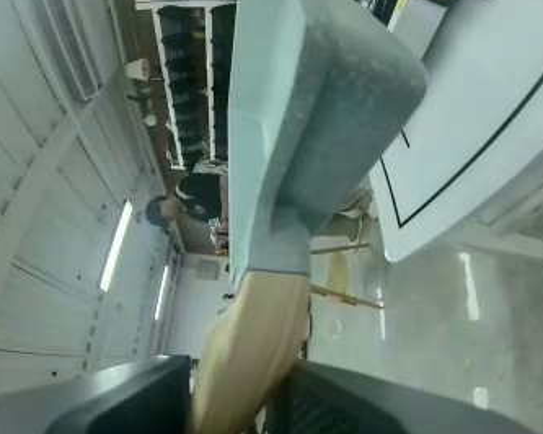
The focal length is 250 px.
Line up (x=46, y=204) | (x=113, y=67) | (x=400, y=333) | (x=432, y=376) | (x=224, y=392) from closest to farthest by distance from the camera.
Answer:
1. (x=224, y=392)
2. (x=432, y=376)
3. (x=400, y=333)
4. (x=46, y=204)
5. (x=113, y=67)

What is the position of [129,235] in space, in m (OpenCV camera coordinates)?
(-2.291, 0.280, 3.552)

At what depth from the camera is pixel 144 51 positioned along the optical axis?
7.326 ft

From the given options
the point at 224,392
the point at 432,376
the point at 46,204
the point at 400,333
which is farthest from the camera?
the point at 46,204

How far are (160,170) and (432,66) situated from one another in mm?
4175

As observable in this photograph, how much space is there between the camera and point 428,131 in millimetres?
331

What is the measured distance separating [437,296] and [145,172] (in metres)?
4.23

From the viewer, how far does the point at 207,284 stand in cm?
422.6

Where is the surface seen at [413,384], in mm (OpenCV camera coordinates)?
(787, 855, 1075)

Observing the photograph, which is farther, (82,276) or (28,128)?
(82,276)

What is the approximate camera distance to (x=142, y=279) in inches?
161.29

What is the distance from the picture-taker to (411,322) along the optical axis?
1.24 m

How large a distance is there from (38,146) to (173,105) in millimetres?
1326

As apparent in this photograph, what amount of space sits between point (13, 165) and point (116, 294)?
2554mm

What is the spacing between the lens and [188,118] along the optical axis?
2.41 metres

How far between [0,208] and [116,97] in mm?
2123

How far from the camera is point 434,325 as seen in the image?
1.06 m

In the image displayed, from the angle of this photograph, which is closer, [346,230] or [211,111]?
[346,230]

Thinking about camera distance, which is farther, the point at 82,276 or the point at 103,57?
the point at 82,276

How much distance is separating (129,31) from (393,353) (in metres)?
3.62

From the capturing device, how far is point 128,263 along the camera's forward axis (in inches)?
139.84

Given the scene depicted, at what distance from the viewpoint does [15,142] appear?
1266 mm

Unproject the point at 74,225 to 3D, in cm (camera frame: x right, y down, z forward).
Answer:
(-213.1, 6.2, 215.2)
